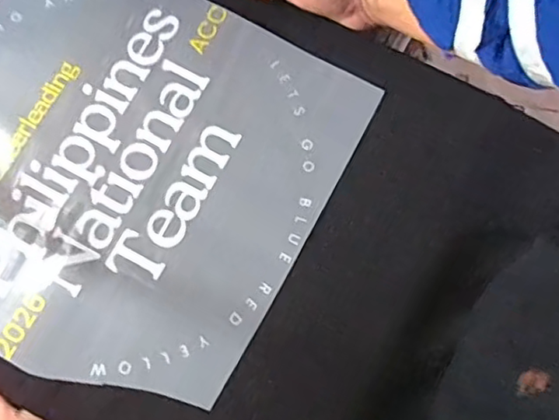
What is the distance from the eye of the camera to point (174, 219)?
0.509 meters

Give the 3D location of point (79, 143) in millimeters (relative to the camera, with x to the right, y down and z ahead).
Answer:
(-174, -58, 522)

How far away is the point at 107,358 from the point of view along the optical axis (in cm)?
48.6

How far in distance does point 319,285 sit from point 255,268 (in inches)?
2.21

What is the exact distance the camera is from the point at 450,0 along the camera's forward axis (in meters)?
0.471

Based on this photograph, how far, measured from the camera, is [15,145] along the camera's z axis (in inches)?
20.53

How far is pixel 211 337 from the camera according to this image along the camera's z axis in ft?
1.616

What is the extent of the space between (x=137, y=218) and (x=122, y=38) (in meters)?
0.169

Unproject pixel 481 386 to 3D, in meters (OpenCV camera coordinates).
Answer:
(0.157, 0.137, 0.483)

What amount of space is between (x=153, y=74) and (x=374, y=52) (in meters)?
0.199

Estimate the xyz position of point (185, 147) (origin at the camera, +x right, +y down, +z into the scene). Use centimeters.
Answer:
(-8.2, -5.5, 52.2)

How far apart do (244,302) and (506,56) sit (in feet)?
0.899

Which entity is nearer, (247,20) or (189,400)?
(189,400)

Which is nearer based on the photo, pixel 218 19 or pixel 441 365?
pixel 441 365

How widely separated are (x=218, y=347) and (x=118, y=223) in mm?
132

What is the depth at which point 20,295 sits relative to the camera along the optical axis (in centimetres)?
49.6

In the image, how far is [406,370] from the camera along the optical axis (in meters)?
0.493

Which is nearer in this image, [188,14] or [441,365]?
[441,365]

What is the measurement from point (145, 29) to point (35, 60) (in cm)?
10.3

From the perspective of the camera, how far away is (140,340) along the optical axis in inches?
19.29

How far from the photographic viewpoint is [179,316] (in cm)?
49.5
